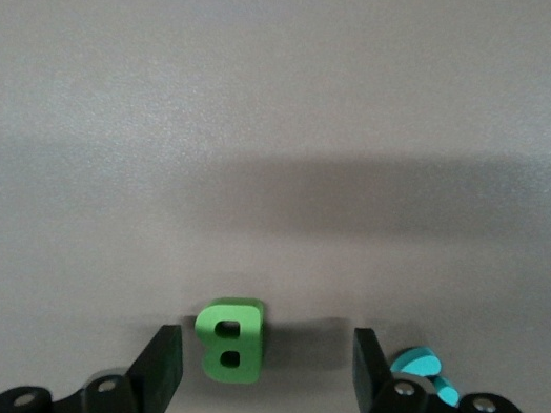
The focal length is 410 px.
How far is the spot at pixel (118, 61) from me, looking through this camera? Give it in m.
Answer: Roughly 0.153 m.
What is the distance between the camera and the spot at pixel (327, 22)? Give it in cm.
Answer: Depth: 14.7 cm.
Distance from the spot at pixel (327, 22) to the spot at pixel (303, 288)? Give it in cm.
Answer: Estimated: 10.0 cm.
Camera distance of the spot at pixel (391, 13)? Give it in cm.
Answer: That's 14.5 cm.
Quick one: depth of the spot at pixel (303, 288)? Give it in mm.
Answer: Roughly 159 mm from the viewpoint.
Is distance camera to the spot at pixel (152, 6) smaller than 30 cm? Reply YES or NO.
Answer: YES.
